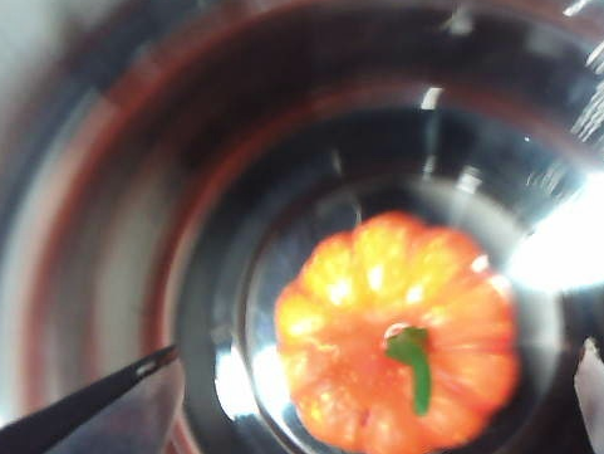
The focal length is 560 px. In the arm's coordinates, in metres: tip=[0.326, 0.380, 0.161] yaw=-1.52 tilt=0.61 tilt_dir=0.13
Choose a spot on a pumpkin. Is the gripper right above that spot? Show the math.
Pumpkin: pixel (393, 337)
Where the gripper would land: (385, 366)
Gap right in the image ≈ 0.002 m
Gap up in the image ≈ 0.008 m
Image right, in the arm's axes = (cos(yaw), sin(yaw)) = (cos(-1.52), sin(-1.52)) = (0.051, -0.999)
Image up, in the arm's axes = (-sin(yaw), cos(yaw)) = (0.999, 0.051)
Move = gap right × image right + gap up × image up = 0.002 × (0.051, -0.999) + 0.008 × (0.999, 0.051) = (0.008, -0.002) m
New position = tip + move = (0.326, 0.380) + (0.008, -0.002) = (0.334, 0.378) m
Length of the move = √(0.008² + (-0.002)²) = 0.008 m
Lined up (within 0.02 m)? 0.008 < 0.02, so yes
